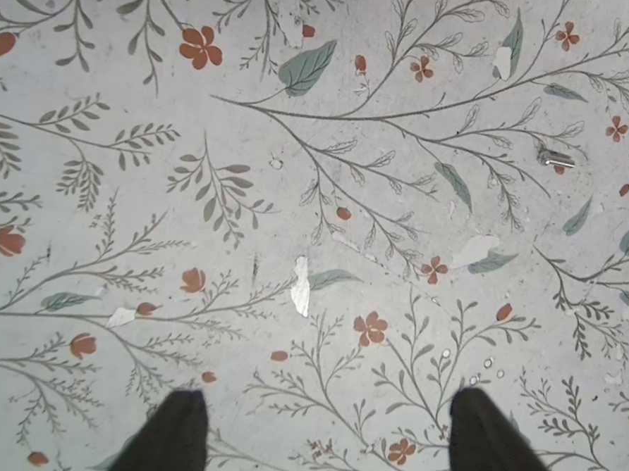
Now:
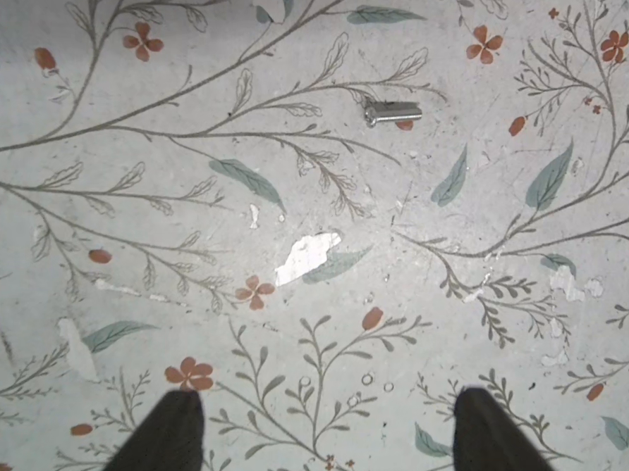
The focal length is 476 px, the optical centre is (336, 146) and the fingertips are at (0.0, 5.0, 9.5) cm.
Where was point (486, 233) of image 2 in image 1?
[590, 263]
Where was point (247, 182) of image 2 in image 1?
[454, 184]
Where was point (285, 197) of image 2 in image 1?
[474, 201]
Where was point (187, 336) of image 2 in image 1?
[379, 293]
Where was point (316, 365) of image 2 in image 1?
[457, 341]
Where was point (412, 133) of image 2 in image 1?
[562, 177]
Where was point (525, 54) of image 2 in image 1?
out of view
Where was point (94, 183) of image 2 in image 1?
[359, 157]
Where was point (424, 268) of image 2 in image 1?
[546, 280]
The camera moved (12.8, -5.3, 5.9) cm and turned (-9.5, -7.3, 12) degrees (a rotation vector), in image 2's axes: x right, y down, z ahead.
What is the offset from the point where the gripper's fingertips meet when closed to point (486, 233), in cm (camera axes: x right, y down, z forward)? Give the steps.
In image 1: (590, 263)
Lens distortion: small
Corrected for the turn = (590, 263) rotated by (9.5, 7.3, -12) degrees = (680, 124)
Disparity in x = 680 − 486 = 194 px
Pixels from centre = 680 − 336 = 344 px
Depth = (focal length × move right − pixels from centre × move ahead) ÷ disparity = (476 × 12.8 − 344 × 5.9) ÷ 194 = (6092.8 − 2029.6) ÷ 194 = 4063.2 ÷ 194 = 20.9 cm
Right of the camera ≈ 6.6 cm
Down from the camera ≈ 3.6 cm
From the fingertips = (right, down, depth) − fingertips = (6.6, 3.6, 20.9) − (0.0, 5.0, 9.5) = (6.6, -1.4, 11.4) cm
Would the fingertips close on that exact spot? no
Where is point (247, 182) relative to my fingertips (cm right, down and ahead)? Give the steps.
In image 1: (454, 184)
Lens distortion: small
Corrected for the turn = (454, 184) rotated by (9.5, 7.3, -12) degrees = (519, 72)
Disparity in x = 519 − 247 = 272 px
Pixels from centre = 519 − 336 = 183 px
Depth = (focal length × move right − pixels from centre × move ahead) ÷ disparity = (476 × 12.8 − 183 × 5.9) ÷ 272 = (6092.8 − 1079.7) ÷ 272 = 5013.1 ÷ 272 = 18.4 cm
Right of the camera = (x − centre x) × depth ÷ focal length = (247 − 336) × 18.4 ÷ 476 = -3.4 cm
Down from the camera = (y − centre y) × depth ÷ focal length = (182 − 146) × 18.4 ÷ 476 = 1.4 cm
From the fingertips = (right, down, depth) − fingertips = (-3.4, 1.4, 18.4) − (0.0, 5.0, 9.5) = (-3.4, -3.6, 8.9) cm
Would the fingertips close on that exact spot? no
